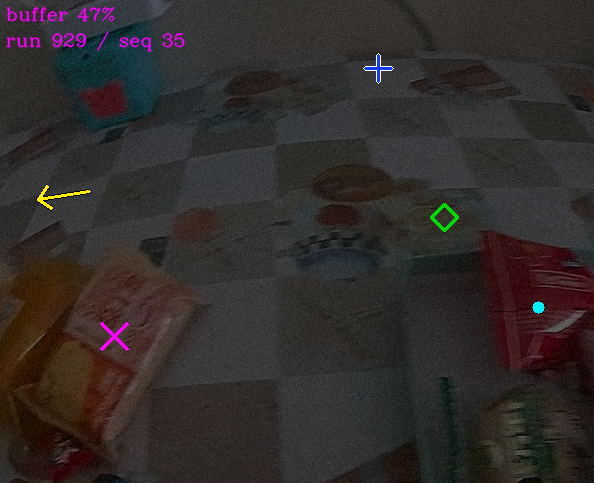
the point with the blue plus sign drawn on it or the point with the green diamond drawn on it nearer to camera point with the green diamond drawn on it
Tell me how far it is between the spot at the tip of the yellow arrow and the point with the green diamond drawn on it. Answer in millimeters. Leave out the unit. 321
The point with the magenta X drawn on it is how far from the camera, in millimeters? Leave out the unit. 198
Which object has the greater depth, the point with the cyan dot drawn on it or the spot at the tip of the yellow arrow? spot at the tip of the yellow arrow
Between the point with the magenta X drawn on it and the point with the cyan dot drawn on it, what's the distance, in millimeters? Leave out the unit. 192
